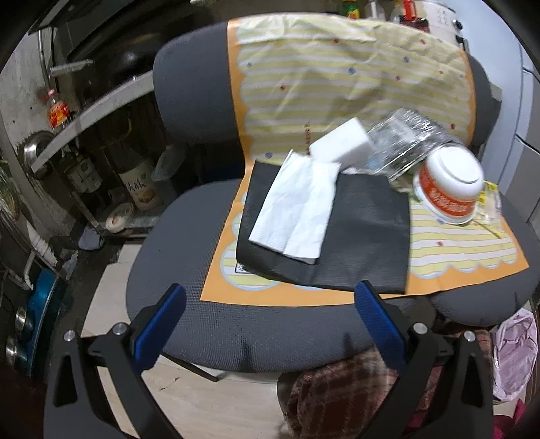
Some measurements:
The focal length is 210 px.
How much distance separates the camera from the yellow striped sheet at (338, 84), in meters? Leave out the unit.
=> 0.309
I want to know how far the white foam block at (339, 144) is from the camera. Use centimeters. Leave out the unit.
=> 29.6
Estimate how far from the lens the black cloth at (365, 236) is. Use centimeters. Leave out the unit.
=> 23.6
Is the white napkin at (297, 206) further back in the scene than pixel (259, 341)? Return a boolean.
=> true
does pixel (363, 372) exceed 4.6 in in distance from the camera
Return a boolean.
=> true
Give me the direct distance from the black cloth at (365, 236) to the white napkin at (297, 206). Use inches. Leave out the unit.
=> 3.7
